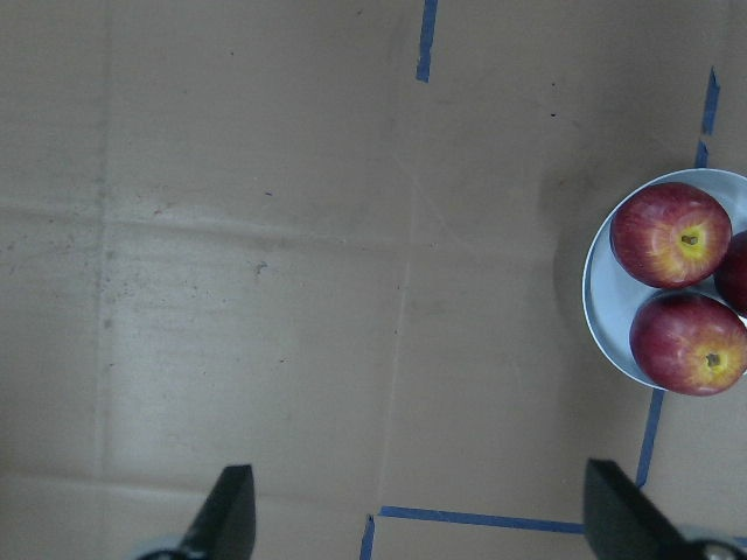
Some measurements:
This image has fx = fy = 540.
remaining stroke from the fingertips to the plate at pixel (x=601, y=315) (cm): 30
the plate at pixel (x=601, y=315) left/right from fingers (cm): right by 18
